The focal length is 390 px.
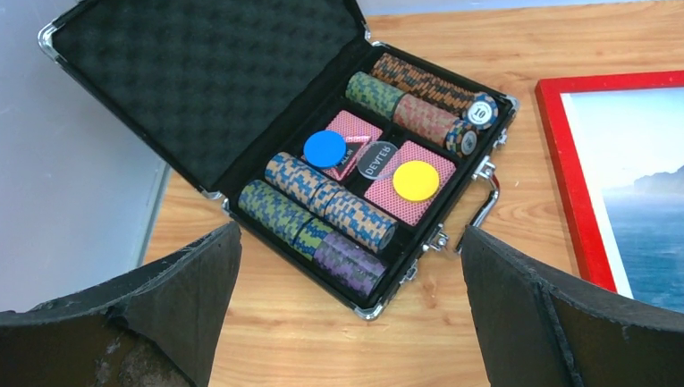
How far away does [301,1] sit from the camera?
0.44 m

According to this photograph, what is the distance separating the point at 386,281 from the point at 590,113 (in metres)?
0.32

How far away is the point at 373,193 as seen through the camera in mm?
423

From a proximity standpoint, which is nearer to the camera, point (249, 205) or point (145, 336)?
point (145, 336)

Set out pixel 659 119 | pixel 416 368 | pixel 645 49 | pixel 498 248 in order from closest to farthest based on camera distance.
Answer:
1. pixel 498 248
2. pixel 416 368
3. pixel 659 119
4. pixel 645 49

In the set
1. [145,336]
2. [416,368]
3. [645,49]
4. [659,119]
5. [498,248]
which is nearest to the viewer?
[145,336]

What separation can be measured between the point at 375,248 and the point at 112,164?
0.33 meters

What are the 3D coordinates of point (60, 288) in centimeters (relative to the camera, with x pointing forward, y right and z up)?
(39.0, -28.0, -9.4)

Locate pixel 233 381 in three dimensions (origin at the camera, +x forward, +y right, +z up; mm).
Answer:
(376, -104, -181)

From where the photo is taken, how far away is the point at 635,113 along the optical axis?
43.6cm

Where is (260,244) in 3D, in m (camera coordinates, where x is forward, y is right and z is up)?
(0.438, -0.091, -0.057)

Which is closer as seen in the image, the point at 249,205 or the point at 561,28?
the point at 249,205

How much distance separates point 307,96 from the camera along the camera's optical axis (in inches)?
18.72

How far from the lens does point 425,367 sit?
1.169ft

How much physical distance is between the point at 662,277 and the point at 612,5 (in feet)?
1.31

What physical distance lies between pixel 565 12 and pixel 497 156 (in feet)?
0.89

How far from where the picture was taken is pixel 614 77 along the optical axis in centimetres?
46.4

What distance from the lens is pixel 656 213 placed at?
37.9cm

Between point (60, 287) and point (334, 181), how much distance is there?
0.965 ft

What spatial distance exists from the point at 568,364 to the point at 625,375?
1.7 cm

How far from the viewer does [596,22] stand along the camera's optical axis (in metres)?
0.52

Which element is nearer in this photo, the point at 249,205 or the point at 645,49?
the point at 249,205

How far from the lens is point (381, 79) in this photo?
0.48m
